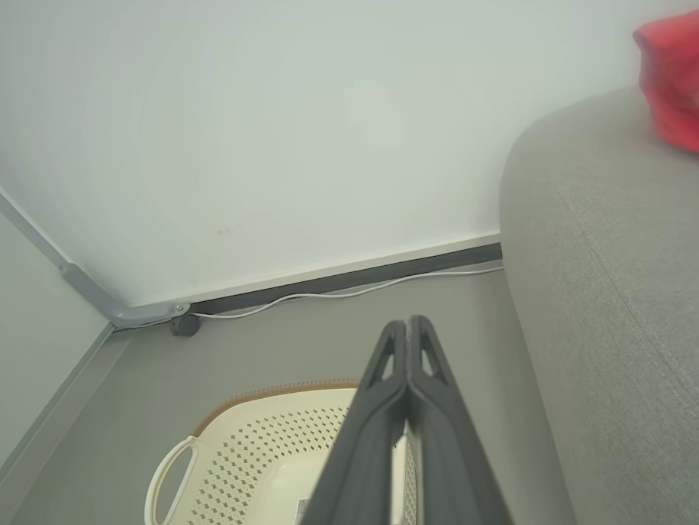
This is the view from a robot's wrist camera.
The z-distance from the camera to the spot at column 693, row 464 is 156 mm.
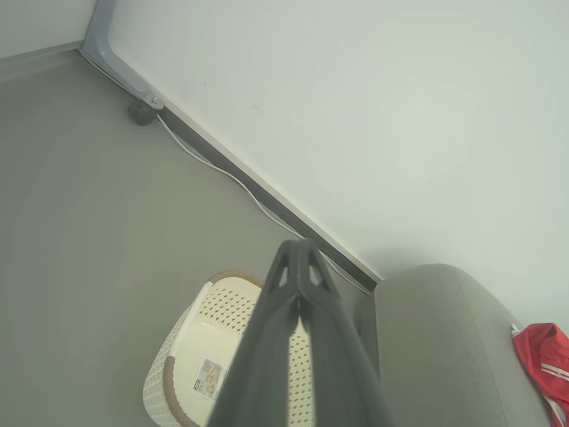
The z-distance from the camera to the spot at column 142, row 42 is 702 mm.
